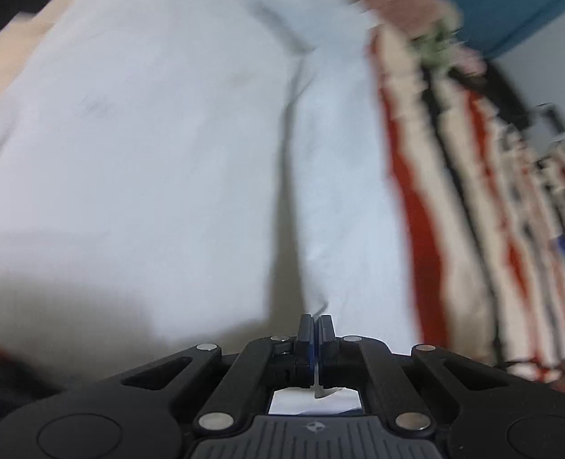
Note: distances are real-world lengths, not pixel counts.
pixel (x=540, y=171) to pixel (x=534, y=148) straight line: 49.0 cm.
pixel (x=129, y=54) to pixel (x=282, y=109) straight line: 16.1 cm.
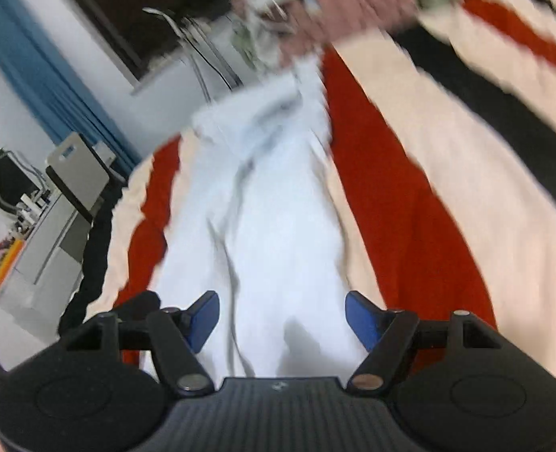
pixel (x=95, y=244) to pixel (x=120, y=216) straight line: 8.5 cm.
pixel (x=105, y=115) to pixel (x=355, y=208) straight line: 204.8 cm.
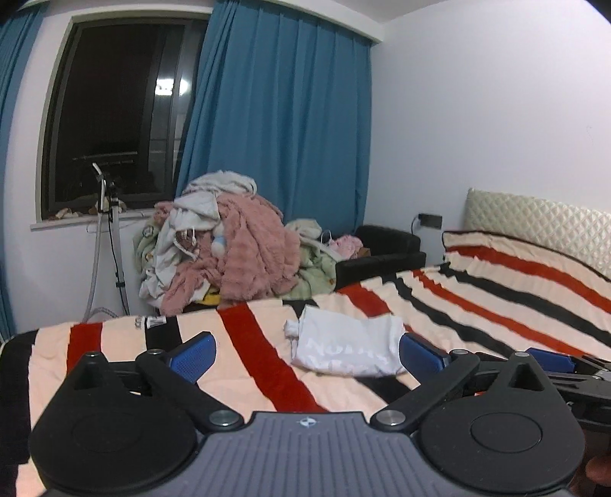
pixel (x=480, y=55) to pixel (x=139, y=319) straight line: 215.3 cm.
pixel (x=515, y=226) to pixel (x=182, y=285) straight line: 166.8 cm.
